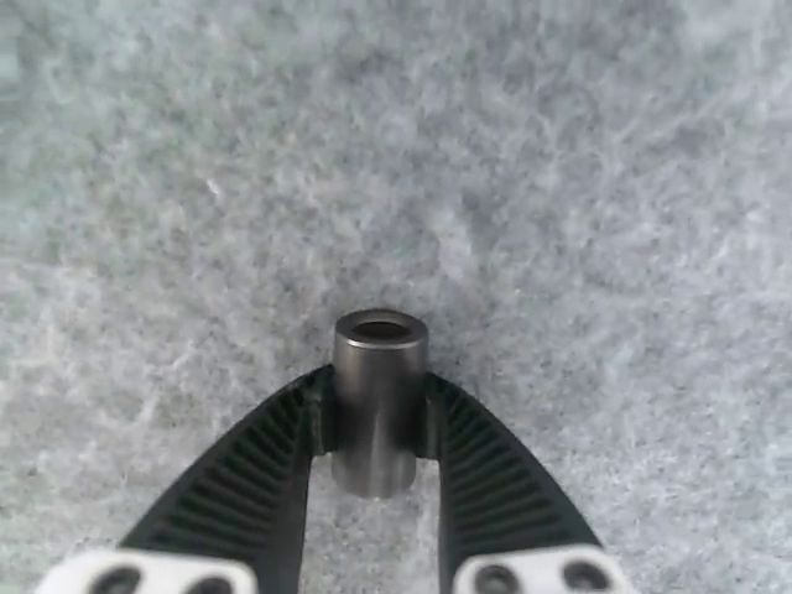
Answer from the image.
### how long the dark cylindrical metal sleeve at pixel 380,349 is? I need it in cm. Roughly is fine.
4

